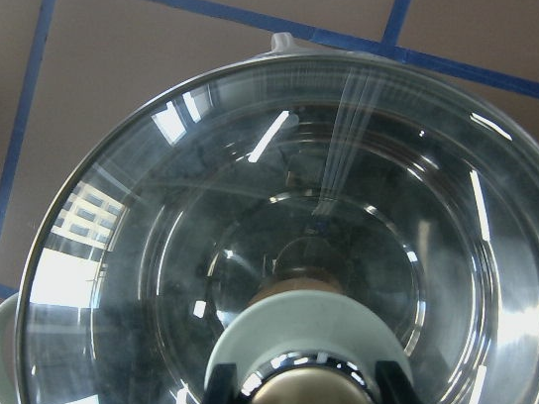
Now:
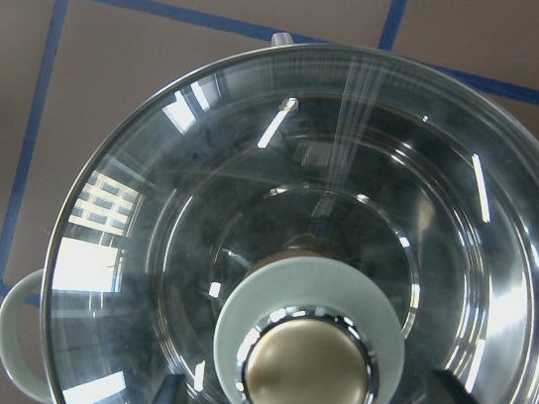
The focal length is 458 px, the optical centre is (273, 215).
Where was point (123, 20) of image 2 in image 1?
[117, 6]
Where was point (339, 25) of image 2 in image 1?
[343, 14]
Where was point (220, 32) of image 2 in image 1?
[218, 20]
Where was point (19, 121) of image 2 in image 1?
[7, 111]
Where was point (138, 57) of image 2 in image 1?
[132, 46]
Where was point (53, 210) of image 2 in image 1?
[42, 205]
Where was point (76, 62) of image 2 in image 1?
[67, 51]
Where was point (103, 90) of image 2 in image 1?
[95, 80]
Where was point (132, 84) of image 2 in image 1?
[126, 74]
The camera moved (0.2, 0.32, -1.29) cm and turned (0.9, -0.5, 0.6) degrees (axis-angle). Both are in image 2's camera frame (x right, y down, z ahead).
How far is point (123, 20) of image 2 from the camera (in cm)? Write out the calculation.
Same point in image 1: (117, 6)
Lens distortion: small
Corrected for the turn = (117, 6) rotated by (-0.9, 0.5, -0.6) degrees = (120, 17)
Parallax in x = 120 - 123 = -3 px, too small to triangulate
Depth: about 34.2 cm
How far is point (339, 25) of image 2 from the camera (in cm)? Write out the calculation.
Same point in image 1: (343, 14)
Lens distortion: small
Corrected for the turn = (343, 14) rotated by (-0.9, 0.5, -0.6) degrees = (345, 22)
Parallax in x = 345 - 339 = 6 px, too small to triangulate
Depth: about 32.5 cm
